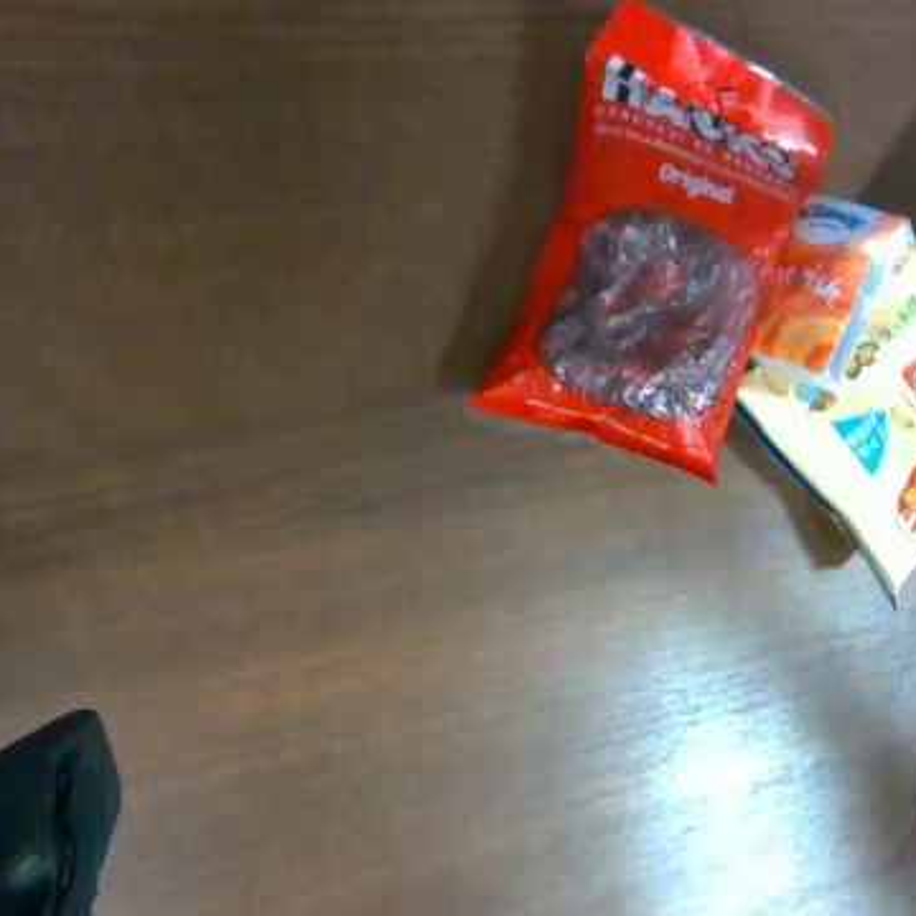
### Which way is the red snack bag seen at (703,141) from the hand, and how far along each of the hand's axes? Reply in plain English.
68 mm right, 43 mm up and 265 mm forward from the fingertips.

